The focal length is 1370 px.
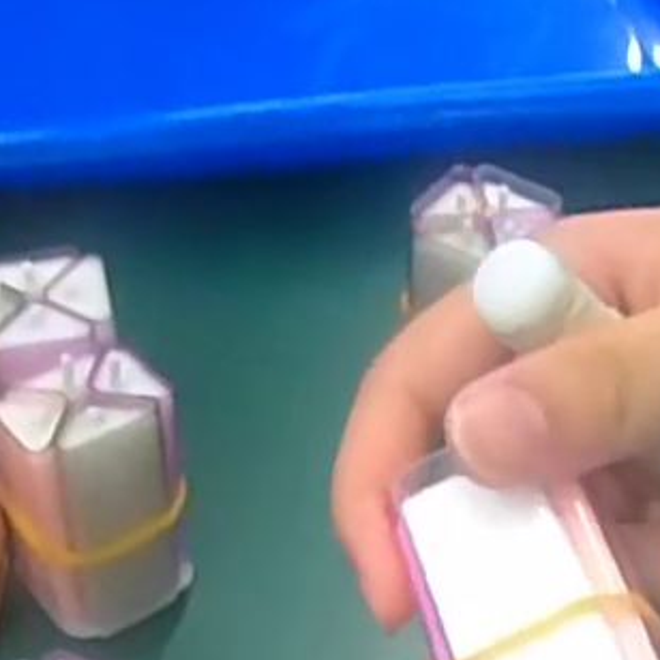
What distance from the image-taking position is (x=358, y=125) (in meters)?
0.431

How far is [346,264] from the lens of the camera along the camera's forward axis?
0.449 meters

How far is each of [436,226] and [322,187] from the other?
0.112m

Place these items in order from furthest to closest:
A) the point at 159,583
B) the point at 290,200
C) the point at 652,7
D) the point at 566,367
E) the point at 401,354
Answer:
the point at 652,7
the point at 290,200
the point at 159,583
the point at 401,354
the point at 566,367

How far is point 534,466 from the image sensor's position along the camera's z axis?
0.206 m

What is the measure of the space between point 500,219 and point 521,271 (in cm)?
12.0

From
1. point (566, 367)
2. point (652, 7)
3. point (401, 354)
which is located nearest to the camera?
point (566, 367)

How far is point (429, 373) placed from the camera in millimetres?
239

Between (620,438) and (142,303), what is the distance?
0.872 ft

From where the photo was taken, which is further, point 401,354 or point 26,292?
point 26,292

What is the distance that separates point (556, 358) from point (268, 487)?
9.96 inches

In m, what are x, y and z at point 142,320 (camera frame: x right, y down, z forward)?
(-0.062, -0.003, 0.454)

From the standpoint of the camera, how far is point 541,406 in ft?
0.685

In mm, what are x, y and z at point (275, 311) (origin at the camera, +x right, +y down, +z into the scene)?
(-18, -6, 452)

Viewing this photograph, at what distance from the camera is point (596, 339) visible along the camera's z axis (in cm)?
21.8

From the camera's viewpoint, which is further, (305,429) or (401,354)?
(305,429)

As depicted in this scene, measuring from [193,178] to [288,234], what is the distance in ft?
0.116

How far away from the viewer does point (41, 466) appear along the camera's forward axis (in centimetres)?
28.5

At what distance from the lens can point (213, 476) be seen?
1.492ft

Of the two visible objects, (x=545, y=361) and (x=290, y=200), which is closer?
(x=545, y=361)

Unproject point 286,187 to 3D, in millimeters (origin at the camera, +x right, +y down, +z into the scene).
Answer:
(-14, -46, 450)

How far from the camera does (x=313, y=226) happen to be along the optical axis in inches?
17.73
